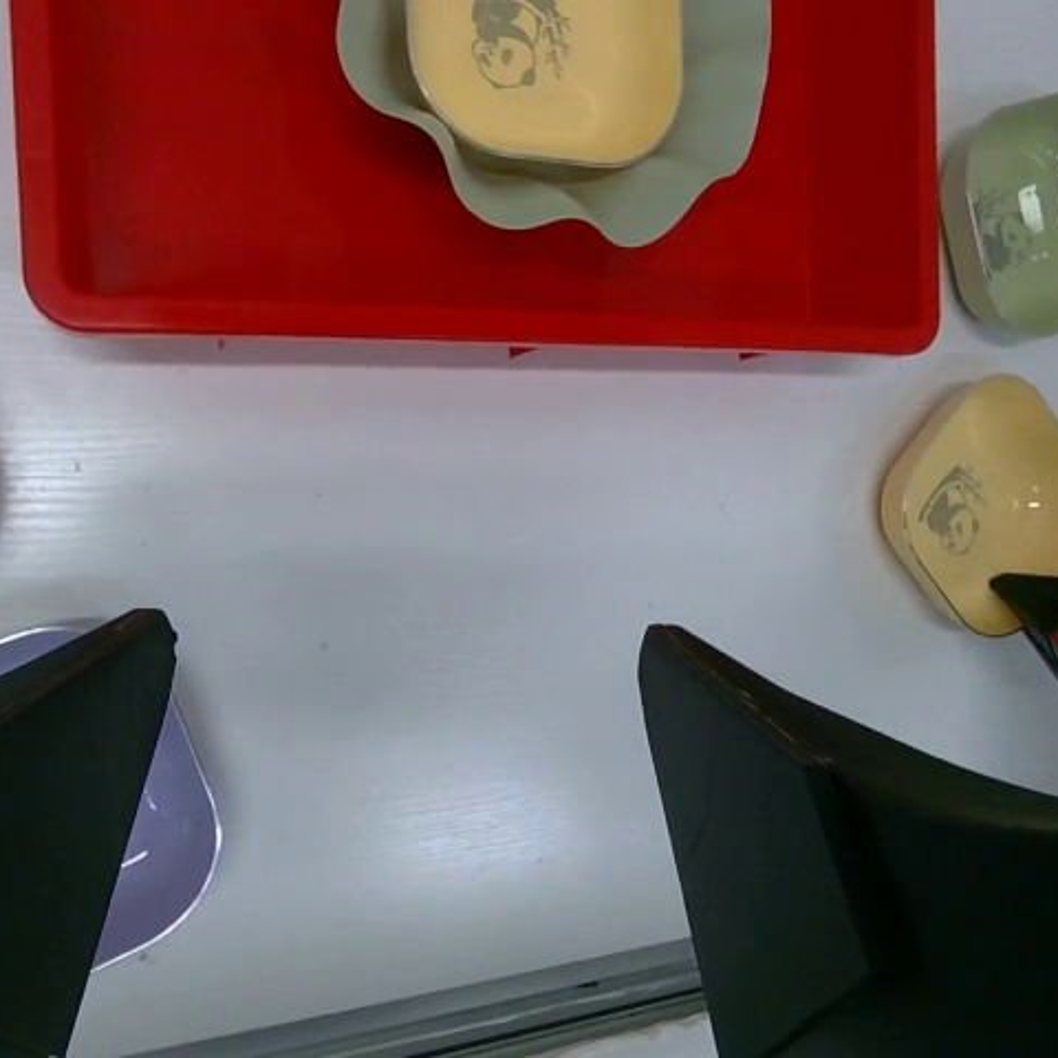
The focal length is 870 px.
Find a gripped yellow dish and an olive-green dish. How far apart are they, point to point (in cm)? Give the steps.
Gripped yellow dish: at (977, 497), depth ≈ 56.5 cm
Olive-green dish: at (1039, 210), depth ≈ 57.8 cm
Offset across the image ≈ 20.1 cm
Depth offset = 57.8 − 56.5 = 1.3 cm
Straight-line distance = √(offset across the image² + depth offset²) = √(20.1² + 1.3²) = 20.1 cm
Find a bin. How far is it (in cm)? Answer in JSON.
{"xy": [217, 177], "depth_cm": 39.2}
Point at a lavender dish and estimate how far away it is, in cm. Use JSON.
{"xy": [162, 827], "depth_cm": 38.7}
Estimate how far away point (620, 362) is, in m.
0.471
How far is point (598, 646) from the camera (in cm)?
47.2
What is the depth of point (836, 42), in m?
0.484
